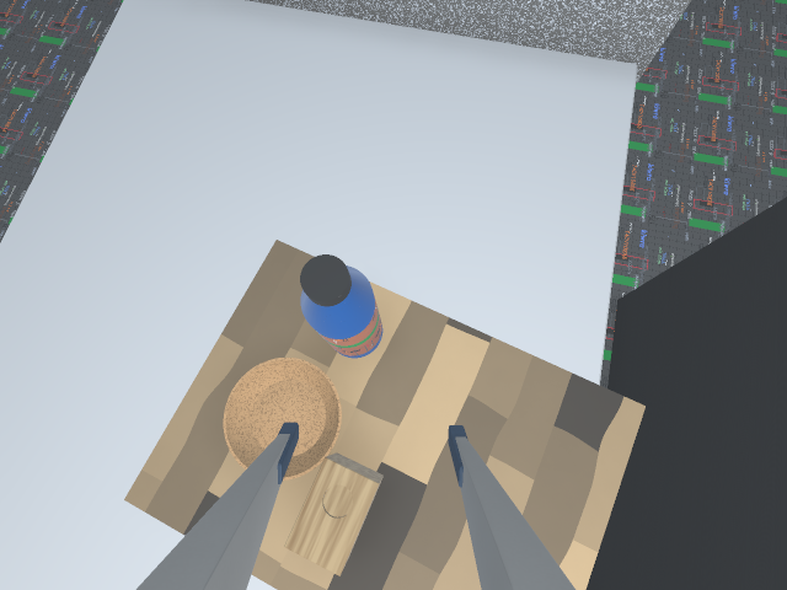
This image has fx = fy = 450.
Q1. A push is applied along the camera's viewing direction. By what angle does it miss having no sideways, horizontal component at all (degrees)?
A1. 16°

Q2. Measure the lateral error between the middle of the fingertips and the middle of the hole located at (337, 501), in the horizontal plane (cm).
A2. 7 cm

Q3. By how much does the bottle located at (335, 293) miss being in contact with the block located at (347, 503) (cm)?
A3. 8 cm

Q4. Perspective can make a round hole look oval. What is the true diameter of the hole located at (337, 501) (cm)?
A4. 2 cm

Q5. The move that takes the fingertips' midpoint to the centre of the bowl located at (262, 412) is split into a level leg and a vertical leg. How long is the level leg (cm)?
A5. 10 cm

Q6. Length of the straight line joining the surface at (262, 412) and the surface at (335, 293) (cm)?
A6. 19 cm

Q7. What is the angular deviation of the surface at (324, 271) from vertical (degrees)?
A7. 90°

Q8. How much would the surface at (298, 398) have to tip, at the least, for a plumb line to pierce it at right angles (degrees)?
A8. 0°

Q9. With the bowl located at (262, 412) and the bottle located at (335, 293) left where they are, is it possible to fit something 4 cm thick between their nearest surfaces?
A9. no

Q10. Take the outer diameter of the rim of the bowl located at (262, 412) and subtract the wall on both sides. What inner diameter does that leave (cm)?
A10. 10 cm

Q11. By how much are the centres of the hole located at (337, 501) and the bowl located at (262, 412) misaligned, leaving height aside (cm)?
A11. 8 cm

